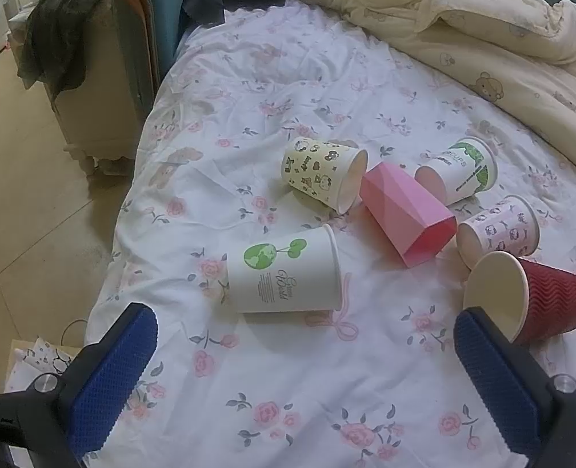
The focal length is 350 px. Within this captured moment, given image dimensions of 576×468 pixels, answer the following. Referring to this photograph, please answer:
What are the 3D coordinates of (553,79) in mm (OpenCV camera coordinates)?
(492, -278, 468)

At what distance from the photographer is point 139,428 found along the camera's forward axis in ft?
0.638

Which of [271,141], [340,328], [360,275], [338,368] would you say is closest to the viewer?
[338,368]

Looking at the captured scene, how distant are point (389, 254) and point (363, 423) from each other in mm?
163

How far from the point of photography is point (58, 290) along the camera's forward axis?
30.54 inches

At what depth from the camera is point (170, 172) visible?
335 millimetres

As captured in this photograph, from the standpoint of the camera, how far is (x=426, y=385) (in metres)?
0.254

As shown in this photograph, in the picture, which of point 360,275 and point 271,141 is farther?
point 271,141

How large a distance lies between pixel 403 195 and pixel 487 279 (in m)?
0.111

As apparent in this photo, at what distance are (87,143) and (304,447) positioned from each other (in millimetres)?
952

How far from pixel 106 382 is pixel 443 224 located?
0.940ft

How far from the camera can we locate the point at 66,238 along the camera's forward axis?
2.832 feet

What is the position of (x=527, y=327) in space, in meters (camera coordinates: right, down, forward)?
(0.184, 0.077, 0.222)

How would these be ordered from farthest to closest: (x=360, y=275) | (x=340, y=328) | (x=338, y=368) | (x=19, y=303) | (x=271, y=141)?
(x=19, y=303), (x=271, y=141), (x=360, y=275), (x=340, y=328), (x=338, y=368)

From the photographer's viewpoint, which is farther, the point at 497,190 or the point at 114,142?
the point at 114,142

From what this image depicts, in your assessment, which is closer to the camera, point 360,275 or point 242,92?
point 360,275

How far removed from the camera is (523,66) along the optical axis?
18.85 inches

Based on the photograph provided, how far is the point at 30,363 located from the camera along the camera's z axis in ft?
1.633

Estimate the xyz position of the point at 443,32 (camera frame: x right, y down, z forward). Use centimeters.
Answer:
(28.8, -37.2, 53.1)

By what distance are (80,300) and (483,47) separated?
3.431 ft

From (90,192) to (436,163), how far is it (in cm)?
98.1

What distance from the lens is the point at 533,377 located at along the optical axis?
0.215 ft

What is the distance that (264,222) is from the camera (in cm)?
34.2
